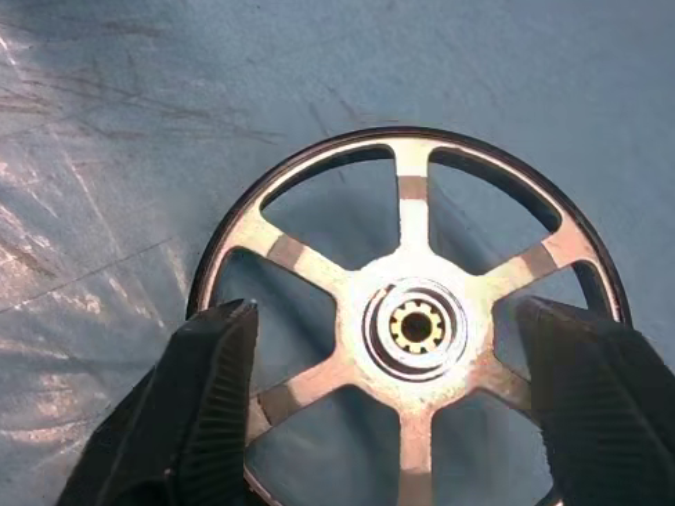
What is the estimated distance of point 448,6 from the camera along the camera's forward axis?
0.593 ft

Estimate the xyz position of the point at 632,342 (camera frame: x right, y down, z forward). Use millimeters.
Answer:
(42, 13, 78)

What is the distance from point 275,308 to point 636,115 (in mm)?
156

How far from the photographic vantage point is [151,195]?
0.12 meters

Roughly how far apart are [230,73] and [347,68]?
3.4cm

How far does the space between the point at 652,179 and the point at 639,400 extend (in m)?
0.14

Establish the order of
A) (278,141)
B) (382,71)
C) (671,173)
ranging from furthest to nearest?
(671,173) → (382,71) → (278,141)

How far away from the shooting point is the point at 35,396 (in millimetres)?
98

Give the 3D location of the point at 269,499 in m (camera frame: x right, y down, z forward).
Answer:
(-0.012, 0.043, 0.094)

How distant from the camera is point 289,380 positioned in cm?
9.5

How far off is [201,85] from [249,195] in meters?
0.04

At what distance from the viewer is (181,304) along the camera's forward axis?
11.3cm

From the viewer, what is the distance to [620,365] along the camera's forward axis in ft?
0.24

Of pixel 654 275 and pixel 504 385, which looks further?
pixel 654 275

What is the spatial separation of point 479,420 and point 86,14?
135 millimetres

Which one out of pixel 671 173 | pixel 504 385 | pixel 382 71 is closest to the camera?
pixel 504 385

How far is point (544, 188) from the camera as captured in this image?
10.5 cm

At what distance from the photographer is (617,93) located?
197mm

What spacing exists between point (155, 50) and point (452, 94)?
0.09 m

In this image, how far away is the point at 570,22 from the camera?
20.3cm

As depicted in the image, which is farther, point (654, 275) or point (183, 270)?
point (654, 275)

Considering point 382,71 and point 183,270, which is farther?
point 382,71

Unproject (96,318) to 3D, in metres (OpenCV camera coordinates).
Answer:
(-0.048, 0.013, 0.106)
